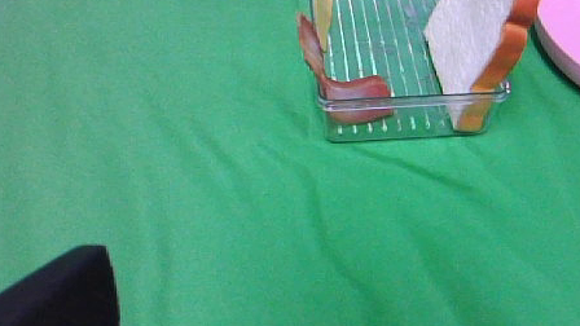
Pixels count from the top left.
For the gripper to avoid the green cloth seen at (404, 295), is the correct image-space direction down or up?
up
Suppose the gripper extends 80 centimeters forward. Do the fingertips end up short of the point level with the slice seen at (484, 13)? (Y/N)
N
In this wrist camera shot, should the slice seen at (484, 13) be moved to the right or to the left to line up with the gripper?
left
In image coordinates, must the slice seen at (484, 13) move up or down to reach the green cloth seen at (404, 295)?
down
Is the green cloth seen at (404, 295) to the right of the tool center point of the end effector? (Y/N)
Y
